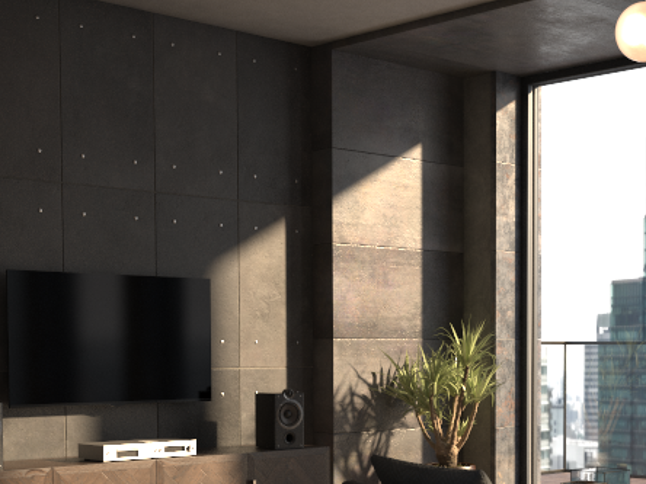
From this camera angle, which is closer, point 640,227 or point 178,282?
point 178,282

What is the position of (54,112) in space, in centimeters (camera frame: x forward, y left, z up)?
(724, 142, 67)

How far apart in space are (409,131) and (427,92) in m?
0.33

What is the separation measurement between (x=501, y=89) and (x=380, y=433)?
2470 millimetres

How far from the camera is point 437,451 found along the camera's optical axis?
818 centimetres

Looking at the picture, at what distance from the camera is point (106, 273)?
23.8ft

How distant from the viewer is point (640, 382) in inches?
317

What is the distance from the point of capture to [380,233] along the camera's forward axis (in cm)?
846

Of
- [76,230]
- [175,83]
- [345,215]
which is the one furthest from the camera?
[345,215]

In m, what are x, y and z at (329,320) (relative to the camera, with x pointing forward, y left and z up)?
(8.18, -0.04, -0.50)

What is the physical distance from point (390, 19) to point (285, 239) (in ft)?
4.92

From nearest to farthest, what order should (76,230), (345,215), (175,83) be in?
1. (76,230)
2. (175,83)
3. (345,215)

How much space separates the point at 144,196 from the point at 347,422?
191 cm

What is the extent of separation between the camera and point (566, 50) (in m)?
8.16

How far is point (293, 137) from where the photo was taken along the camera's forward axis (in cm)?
829

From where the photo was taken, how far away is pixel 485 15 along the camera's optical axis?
7372 millimetres

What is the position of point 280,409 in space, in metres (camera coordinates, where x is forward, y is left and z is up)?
(7.49, 0.25, -0.97)

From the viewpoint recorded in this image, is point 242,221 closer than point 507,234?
Yes

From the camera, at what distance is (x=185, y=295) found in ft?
24.9

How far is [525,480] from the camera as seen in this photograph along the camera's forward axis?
8.68 meters

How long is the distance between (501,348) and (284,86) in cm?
224

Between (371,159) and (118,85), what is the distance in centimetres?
176

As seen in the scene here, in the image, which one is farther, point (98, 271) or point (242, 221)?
point (242, 221)
